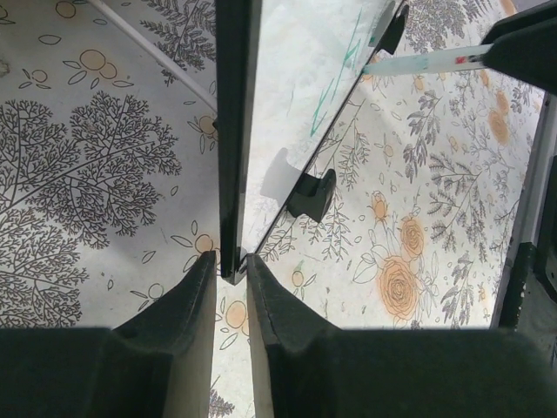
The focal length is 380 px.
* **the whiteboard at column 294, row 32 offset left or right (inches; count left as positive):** -0.5
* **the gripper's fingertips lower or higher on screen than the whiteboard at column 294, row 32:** lower
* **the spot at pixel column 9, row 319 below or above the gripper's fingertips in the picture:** below
